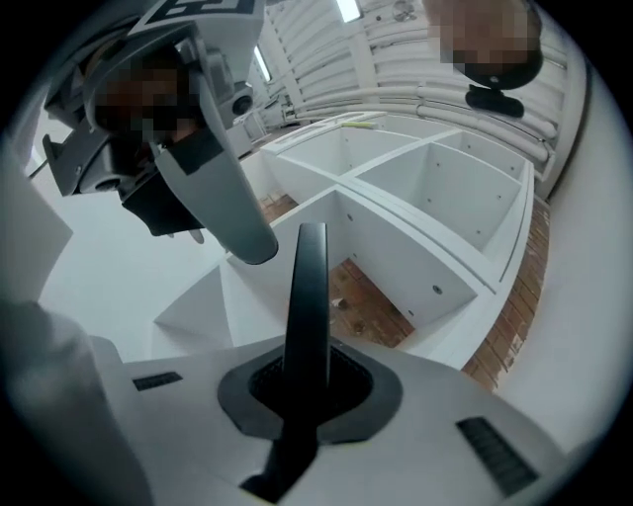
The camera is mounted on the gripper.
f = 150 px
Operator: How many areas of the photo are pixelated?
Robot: Two areas are pixelated.
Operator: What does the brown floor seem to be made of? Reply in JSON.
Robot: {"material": "wood"}
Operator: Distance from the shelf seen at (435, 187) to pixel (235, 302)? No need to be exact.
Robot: roughly 22 inches
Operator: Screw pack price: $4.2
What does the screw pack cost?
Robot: It costs $4.2.
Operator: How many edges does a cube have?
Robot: A cube has 12 edges.
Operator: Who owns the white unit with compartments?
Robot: I can't tell from the photo who owns it.
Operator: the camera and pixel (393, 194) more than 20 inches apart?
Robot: no
